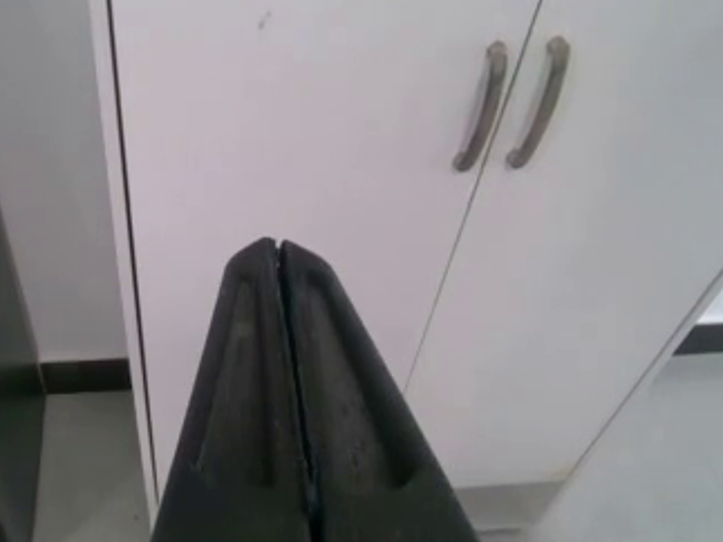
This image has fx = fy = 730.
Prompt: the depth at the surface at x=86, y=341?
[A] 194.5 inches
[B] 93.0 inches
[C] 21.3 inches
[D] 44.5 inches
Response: D

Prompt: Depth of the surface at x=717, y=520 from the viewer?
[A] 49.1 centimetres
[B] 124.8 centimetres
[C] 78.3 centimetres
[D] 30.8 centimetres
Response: B

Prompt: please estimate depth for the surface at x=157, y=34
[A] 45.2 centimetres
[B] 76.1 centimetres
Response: A

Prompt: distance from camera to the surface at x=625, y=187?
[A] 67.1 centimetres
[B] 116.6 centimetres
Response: A

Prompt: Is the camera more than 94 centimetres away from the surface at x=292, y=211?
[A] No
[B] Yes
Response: A

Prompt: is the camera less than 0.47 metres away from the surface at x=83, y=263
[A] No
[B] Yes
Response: A

